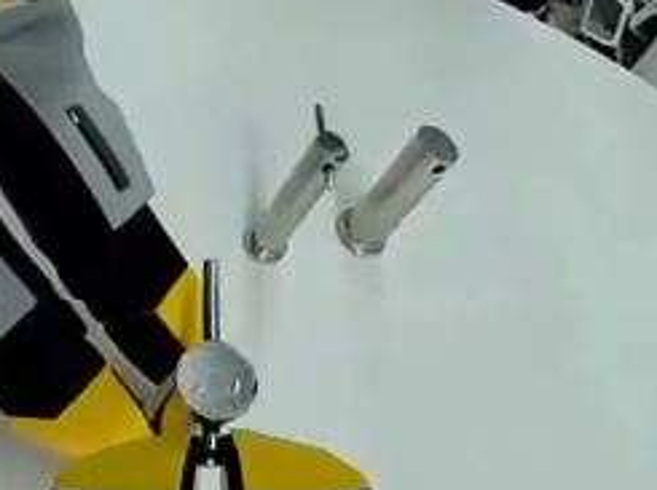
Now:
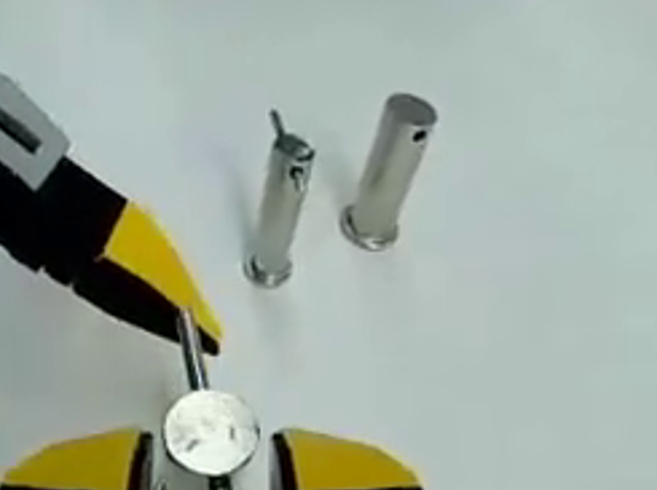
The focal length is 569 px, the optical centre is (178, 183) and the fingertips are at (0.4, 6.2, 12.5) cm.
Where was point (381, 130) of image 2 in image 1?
[405, 153]
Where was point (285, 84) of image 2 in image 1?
[329, 80]
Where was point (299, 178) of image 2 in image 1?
[329, 174]
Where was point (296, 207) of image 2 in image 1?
[313, 198]
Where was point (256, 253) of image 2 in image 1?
[258, 227]
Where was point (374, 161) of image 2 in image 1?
[388, 178]
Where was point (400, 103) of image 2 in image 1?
[430, 135]
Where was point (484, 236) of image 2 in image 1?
[460, 275]
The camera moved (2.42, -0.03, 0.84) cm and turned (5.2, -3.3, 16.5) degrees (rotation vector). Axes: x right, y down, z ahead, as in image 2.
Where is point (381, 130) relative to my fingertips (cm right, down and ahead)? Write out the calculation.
Match in image 1: (405, 153)
Lens distortion: too large to triangulate
Estimated depth: about 19.8 cm
Right of the camera: about 7.4 cm
Down from the camera: about -1.9 cm
Offset = (right, down, depth) - fingertips = (7.4, -1.9, 19.8) - (0.4, 6.2, 12.5) = (7.0, -8.1, 7.3) cm
Between the fingers? no
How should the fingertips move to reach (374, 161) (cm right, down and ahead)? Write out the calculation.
Match in image 1: (388, 178)
Lens distortion: too large to triangulate
Estimated depth: about 20.5 cm
Right of the camera: about 7.3 cm
Down from the camera: about -0.8 cm
Offset = (right, down, depth) - fingertips = (7.3, -0.8, 20.5) - (0.4, 6.2, 12.5) = (6.9, -7.0, 8.0) cm
Between the fingers? no
